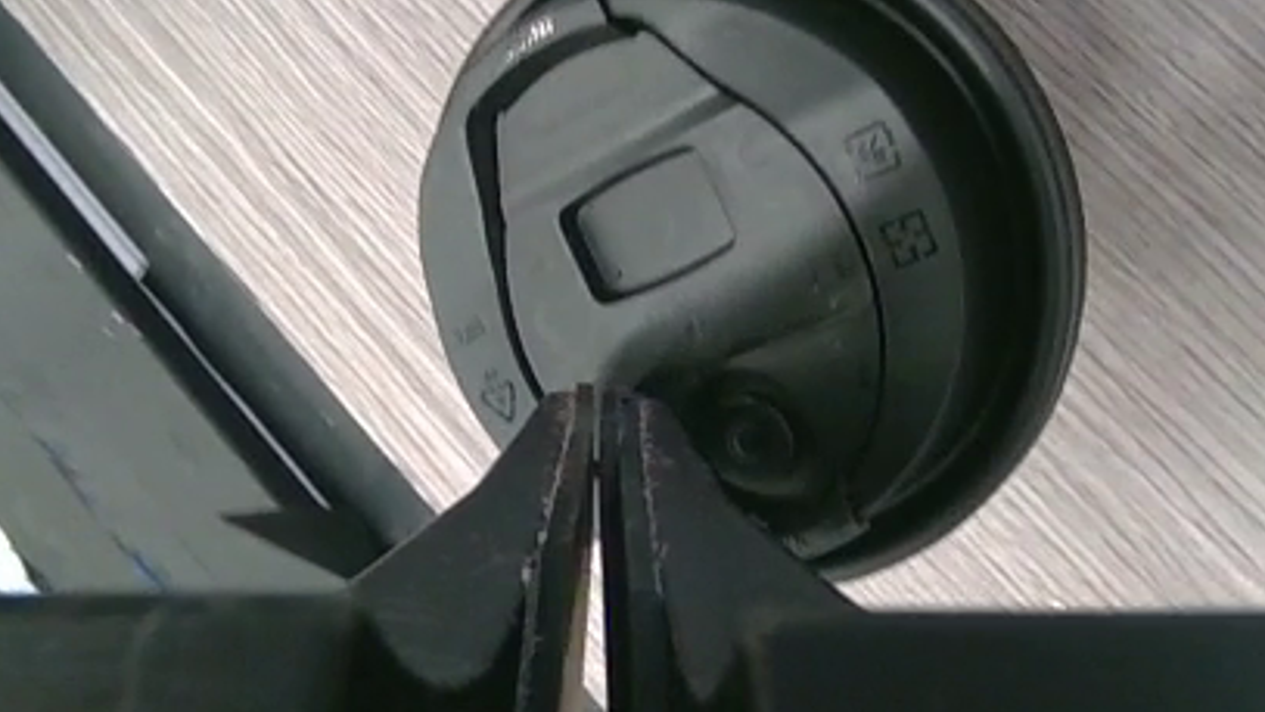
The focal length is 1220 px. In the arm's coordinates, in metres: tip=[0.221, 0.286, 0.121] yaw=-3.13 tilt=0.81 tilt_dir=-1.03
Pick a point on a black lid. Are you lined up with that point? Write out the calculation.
Black lid: pixel (747, 172)
Going straight down, the gripper lands at: (601, 428)
Gap right in the image ~ 0.017 m
Gap up in the image ~ 0.032 m
Image right, in the arm's axes = (cos(yaw), sin(yaw)) = (cos(-3.13), sin(-3.13)) = (-1.000, -0.012)
Image up, in the arm's axes = (-sin(yaw), cos(yaw)) = (0.012, -1.000)
Move = gap right * image right + gap up * image up = 0.017 * (-1.000, -0.012) + 0.032 * (0.012, -1.000) = (-0.017, -0.032) m
New position = tip + move = (0.221, 0.286) + (-0.017, -0.032) = (0.204, 0.254) m
Distance to move = sqrt((-0.017)**2 + (-0.032)**2) = 0.036 m
Lined up (within 0.02 m)? 0.036 >= 0.02, so no
